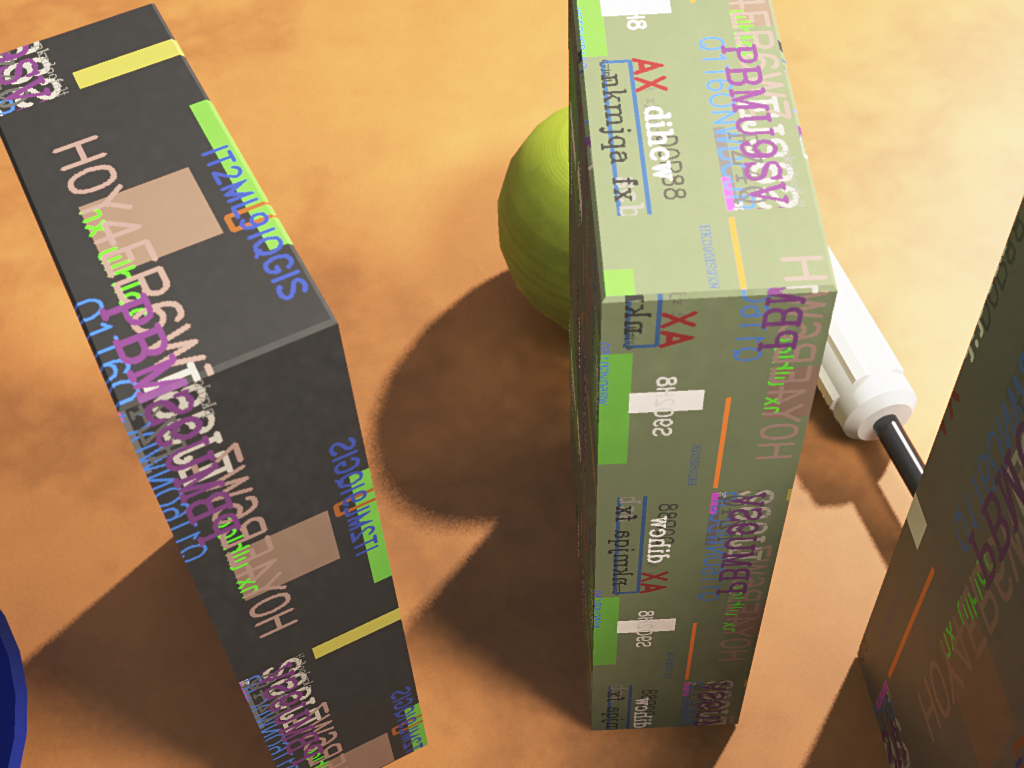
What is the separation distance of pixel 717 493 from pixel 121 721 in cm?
19.2

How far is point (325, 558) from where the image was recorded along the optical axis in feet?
0.93

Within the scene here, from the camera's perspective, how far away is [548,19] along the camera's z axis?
552mm

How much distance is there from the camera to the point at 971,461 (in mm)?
282

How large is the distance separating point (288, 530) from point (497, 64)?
0.31 meters

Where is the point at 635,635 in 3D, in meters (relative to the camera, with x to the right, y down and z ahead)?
(0.029, 0.059, 0.330)

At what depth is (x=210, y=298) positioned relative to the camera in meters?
0.23

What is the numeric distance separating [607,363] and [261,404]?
6.0 cm

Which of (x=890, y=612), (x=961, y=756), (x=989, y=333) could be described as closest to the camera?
(x=989, y=333)

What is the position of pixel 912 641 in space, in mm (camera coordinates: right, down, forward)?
(96, 61, 334)

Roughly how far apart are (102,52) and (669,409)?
5.12 inches

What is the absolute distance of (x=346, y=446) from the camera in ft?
0.84

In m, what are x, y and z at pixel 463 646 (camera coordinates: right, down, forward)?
(-0.014, 0.073, 0.391)

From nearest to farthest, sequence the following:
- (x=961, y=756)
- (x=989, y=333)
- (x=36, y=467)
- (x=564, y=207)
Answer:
(x=989, y=333) < (x=961, y=756) < (x=564, y=207) < (x=36, y=467)

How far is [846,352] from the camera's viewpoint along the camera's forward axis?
0.42 m

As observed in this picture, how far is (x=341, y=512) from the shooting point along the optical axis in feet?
0.90

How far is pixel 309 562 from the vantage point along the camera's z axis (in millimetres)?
280

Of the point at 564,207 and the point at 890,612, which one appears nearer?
the point at 890,612

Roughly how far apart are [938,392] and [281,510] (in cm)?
24.9

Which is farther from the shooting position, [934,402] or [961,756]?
[934,402]

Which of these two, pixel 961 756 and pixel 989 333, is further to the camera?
pixel 961 756

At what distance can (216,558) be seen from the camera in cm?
26.4

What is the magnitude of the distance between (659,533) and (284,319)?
101mm
